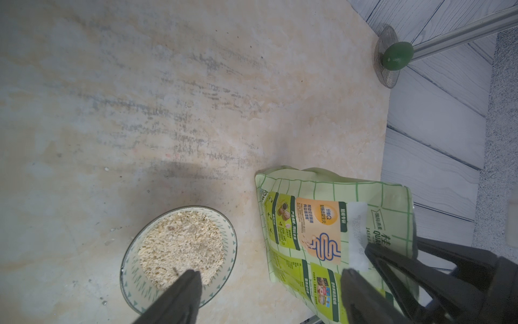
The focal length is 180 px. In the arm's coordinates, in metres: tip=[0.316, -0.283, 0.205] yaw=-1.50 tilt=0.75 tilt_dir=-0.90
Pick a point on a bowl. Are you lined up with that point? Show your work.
Bowl: pixel (141, 293)
Where the gripper would land if it went straight down: (188, 210)
Gap right in the image: about -0.049 m
Gap up in the image: about -0.072 m
Image right, in the arm's axes = (cos(yaw), sin(yaw)) = (cos(-1.50), sin(-1.50)) = (0.071, -0.997)
Image up, in the arm's axes = (-sin(yaw), cos(yaw)) = (0.997, 0.071)
Move = gap right * image right + gap up * image up = -0.049 * (0.071, -0.997) + (-0.072) * (0.997, 0.071) = (-0.075, 0.044) m
Target = tip + move = (0.316, -0.283) + (-0.075, 0.044) = (0.241, -0.239) m
Length of the move = sqrt((-0.075)^2 + 0.044^2) = 0.087 m
Lined up (within 0.02 m)? 0.087 >= 0.02, so no
